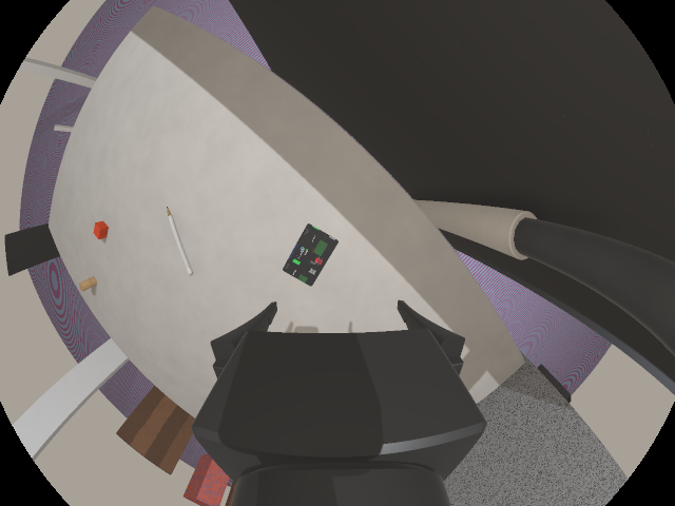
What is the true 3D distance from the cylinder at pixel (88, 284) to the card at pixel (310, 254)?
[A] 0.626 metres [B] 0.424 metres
[A]
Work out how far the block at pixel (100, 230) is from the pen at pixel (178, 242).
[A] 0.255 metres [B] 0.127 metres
[A]
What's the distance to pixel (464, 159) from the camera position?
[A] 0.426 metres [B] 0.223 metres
[A]
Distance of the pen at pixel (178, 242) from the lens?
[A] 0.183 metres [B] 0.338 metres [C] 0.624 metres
[B]
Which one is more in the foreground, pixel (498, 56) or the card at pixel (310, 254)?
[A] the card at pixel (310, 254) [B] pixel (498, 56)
[B]
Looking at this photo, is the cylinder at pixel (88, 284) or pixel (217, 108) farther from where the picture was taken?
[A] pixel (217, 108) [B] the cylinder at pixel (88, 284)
[B]
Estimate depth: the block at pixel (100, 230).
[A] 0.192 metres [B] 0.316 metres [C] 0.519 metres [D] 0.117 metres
[B]
